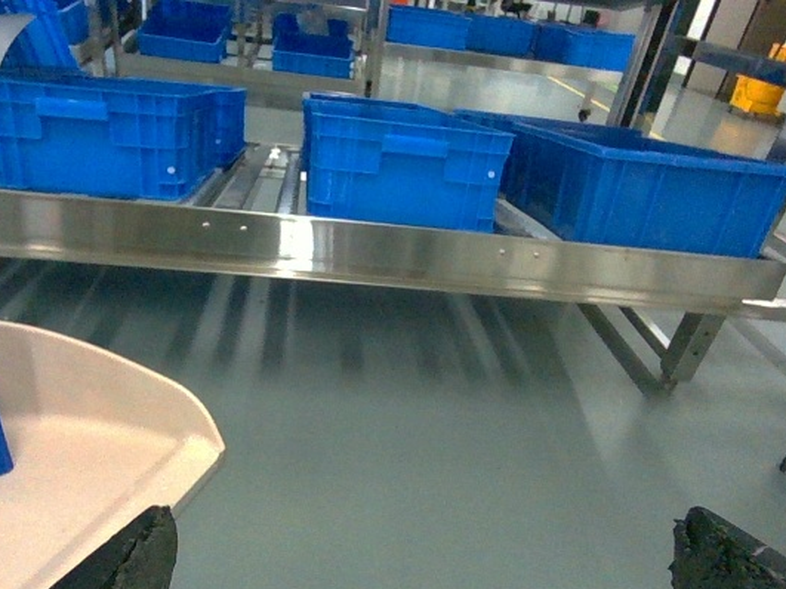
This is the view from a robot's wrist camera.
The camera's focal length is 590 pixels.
Query: Check: the tray at x=54, y=459 lies to the left of the end effector?
Result: Yes.
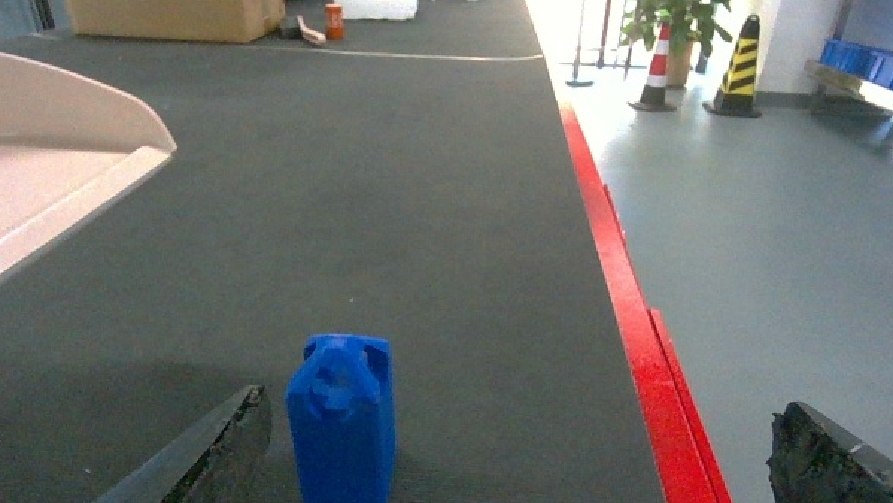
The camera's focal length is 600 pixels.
Query: Check: the small blue plastic block at x=340, y=423 lies to the left of the end effector?
Result: Yes.
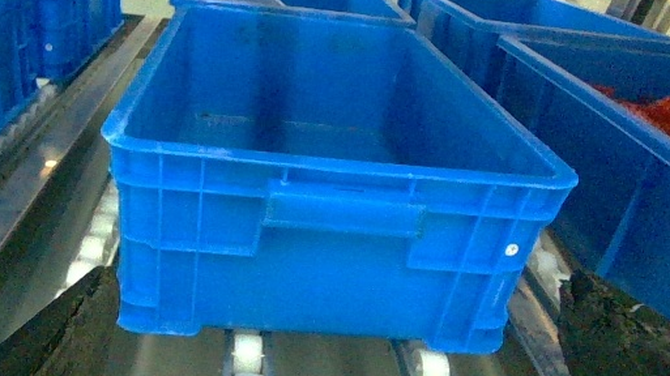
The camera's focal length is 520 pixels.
Query: Check: the empty crate at x=324, y=178 lies to the left of the end effector?
Result: No.
